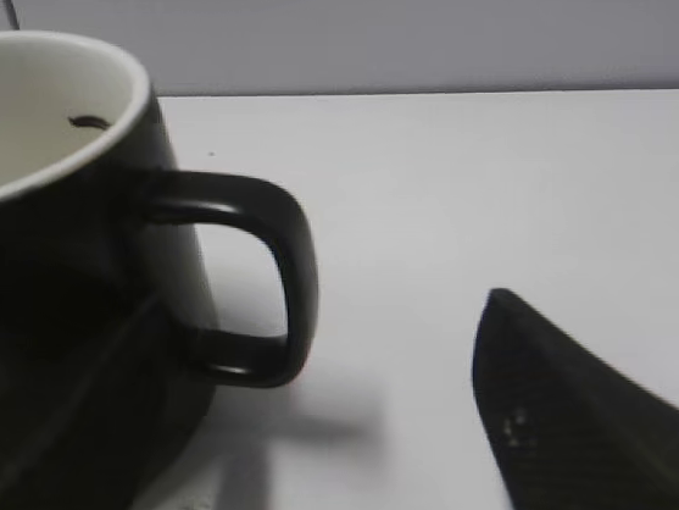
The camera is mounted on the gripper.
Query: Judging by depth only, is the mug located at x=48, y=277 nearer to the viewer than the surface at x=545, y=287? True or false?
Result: True
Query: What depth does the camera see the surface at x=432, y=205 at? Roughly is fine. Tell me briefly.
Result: Approximately 23 cm.
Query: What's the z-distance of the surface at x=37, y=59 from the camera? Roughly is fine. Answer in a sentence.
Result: It's about 14 cm away.
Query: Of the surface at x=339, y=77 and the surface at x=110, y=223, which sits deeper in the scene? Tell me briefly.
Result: The surface at x=339, y=77, I'd say.
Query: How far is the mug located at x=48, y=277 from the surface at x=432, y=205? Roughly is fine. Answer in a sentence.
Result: It comes to 16 cm.
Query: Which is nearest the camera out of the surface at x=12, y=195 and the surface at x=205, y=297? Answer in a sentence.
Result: The closer one is the surface at x=12, y=195.
